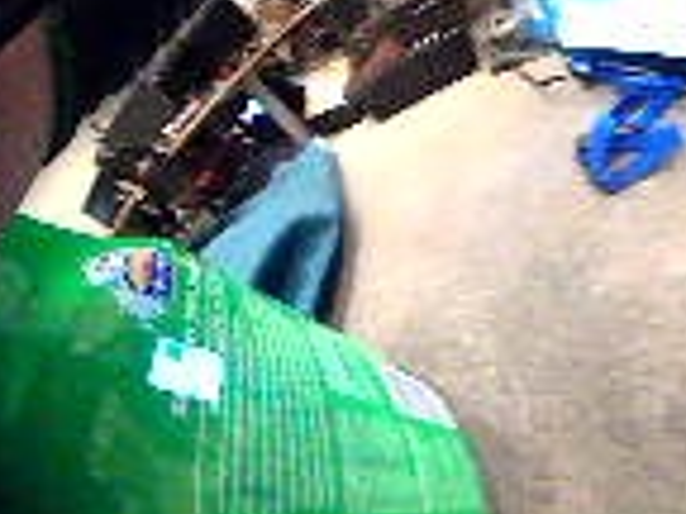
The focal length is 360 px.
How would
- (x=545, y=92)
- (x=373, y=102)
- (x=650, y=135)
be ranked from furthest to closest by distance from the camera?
(x=373, y=102) → (x=545, y=92) → (x=650, y=135)

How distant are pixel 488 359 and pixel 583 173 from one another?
12.0 centimetres

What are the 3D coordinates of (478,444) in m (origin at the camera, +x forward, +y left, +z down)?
(0.135, -0.054, 0.082)

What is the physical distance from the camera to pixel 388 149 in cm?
33.2

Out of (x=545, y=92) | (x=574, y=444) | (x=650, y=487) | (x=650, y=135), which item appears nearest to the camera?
(x=650, y=487)

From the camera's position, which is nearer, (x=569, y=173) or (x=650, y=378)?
(x=650, y=378)

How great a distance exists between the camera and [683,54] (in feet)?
0.459

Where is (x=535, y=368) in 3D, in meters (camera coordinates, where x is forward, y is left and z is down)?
(0.134, -0.080, 0.047)

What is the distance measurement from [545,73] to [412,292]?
0.691ft

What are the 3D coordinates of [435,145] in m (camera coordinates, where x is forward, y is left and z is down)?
(0.287, -0.068, -0.092)

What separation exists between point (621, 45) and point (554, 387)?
230 mm

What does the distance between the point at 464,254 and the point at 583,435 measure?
4.85 inches

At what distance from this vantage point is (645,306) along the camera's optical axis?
4.36 inches

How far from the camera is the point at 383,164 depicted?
322mm

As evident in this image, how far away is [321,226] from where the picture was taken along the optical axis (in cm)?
27.4

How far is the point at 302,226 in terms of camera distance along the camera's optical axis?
0.269 meters

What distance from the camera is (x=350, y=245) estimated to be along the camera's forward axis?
0.944ft

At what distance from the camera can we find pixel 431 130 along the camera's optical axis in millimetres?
304

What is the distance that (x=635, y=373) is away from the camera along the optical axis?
0.100m

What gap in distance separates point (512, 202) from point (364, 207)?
0.430 feet

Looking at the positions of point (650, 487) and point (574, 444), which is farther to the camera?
point (574, 444)

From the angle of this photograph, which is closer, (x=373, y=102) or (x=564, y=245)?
(x=564, y=245)

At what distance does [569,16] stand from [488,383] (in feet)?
0.845
